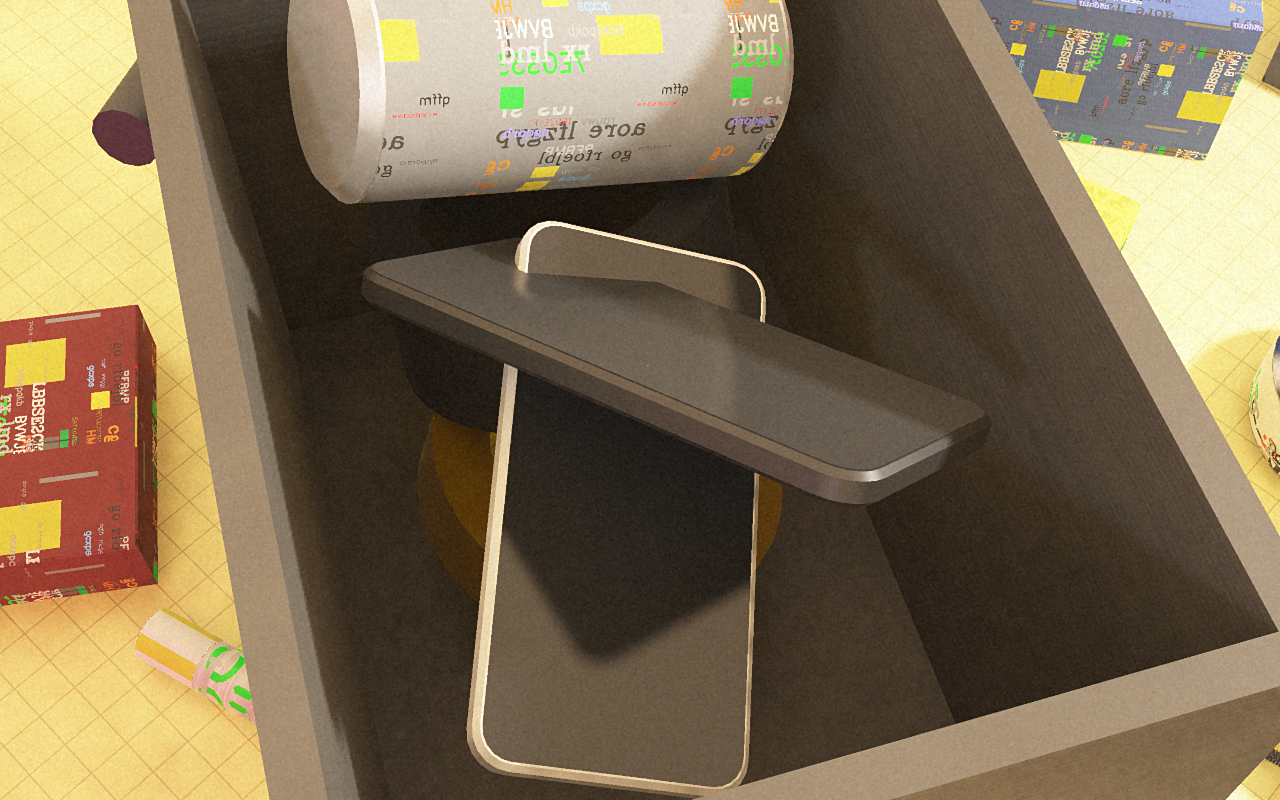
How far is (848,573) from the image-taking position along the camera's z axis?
0.561 metres

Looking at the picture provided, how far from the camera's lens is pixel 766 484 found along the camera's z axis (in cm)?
51.5

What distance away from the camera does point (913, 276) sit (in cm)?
46.8

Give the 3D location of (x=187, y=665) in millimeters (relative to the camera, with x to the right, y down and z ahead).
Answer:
(-145, 85, 527)

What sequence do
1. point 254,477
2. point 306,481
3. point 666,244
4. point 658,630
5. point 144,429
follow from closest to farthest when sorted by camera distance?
point 254,477, point 658,630, point 666,244, point 306,481, point 144,429

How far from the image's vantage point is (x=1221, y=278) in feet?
2.071

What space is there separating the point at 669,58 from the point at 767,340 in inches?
3.15

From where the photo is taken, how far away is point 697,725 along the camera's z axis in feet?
1.278

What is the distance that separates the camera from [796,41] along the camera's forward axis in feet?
1.715

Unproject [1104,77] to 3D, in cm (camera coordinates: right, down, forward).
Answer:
(17.9, -12.4, 63.4)

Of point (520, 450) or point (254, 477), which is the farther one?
point (520, 450)

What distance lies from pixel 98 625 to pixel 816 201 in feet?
0.913

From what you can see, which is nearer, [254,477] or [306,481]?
[254,477]

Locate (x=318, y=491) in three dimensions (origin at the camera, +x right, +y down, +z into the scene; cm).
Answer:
(-10.5, 3.0, 53.8)

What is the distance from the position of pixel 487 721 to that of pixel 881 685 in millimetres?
203

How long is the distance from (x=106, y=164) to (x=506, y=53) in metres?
0.316

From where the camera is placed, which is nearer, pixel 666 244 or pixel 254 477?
pixel 254 477

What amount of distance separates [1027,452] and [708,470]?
8.1 cm

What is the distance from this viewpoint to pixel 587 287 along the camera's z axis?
41.3 centimetres

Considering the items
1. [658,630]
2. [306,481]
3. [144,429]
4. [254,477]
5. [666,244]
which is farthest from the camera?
[144,429]

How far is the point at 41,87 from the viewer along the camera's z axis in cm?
68.1

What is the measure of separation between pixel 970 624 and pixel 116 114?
0.997 ft

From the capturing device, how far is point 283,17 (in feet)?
1.599
